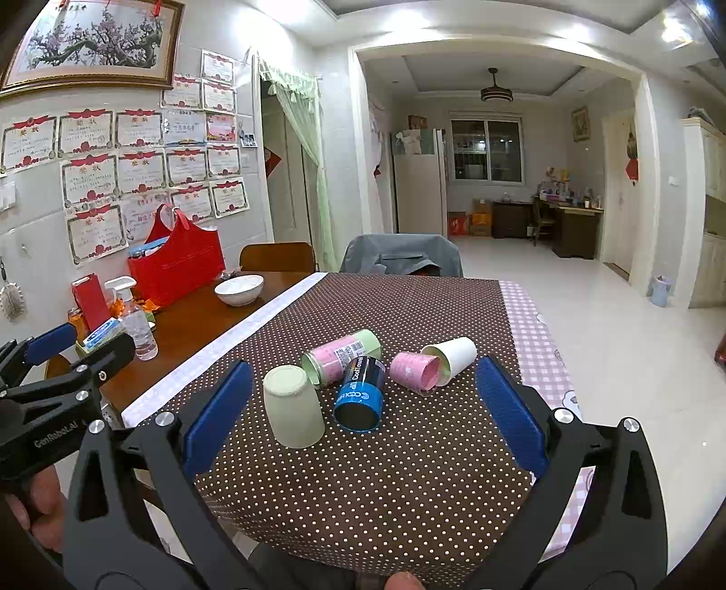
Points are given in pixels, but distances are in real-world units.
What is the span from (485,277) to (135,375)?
3.018 m

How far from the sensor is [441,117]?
4309 mm

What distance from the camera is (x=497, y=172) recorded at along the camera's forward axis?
444.1 cm

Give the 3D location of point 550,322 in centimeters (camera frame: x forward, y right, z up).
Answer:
(183.1, 145.7, -31.5)

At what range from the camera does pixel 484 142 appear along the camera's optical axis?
4319 millimetres

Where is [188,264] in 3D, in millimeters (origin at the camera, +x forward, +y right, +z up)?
(963, -701, 68)

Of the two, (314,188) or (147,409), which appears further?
(314,188)

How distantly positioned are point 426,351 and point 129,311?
2.243 ft

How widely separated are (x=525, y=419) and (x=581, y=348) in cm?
204.1

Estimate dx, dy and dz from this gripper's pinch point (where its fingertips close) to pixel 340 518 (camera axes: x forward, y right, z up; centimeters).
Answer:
(9.9, -2.8, -22.7)

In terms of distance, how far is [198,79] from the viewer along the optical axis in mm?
1008

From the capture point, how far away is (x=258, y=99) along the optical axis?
1520 millimetres

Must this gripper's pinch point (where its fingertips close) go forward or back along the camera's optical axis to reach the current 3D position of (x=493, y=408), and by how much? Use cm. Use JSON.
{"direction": "back", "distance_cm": 3.8}

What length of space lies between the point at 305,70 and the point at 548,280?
10.618ft

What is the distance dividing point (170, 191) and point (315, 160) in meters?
1.558

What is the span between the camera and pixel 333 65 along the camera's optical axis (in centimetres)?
213.9

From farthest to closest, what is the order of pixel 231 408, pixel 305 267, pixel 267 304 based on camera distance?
pixel 305 267, pixel 267 304, pixel 231 408

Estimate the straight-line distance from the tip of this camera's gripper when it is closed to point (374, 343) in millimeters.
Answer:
369

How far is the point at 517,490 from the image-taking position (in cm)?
22.5

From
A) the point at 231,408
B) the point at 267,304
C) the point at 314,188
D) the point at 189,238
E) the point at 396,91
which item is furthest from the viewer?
the point at 396,91

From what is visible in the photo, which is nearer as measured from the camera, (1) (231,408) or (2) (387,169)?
(1) (231,408)

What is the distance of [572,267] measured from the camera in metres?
2.829

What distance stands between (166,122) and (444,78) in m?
4.016

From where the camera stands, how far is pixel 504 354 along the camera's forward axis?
486 millimetres

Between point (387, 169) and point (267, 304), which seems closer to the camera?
point (267, 304)

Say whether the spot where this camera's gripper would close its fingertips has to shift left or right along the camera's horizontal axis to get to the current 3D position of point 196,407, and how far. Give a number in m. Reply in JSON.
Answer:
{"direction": "left", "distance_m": 0.055}

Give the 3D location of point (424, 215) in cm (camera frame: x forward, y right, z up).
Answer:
(396.1, 88.9, 96.4)
